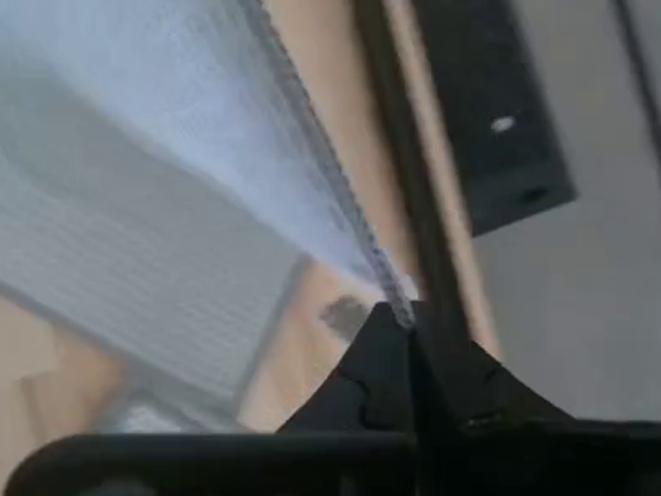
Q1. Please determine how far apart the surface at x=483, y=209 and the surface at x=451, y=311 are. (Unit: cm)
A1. 38.7 centimeters

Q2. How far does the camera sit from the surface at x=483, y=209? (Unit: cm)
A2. 71.5 centimeters

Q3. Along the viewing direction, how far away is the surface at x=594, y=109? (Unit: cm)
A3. 157.1 centimeters

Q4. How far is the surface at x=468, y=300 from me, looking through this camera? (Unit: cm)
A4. 36.2 centimeters

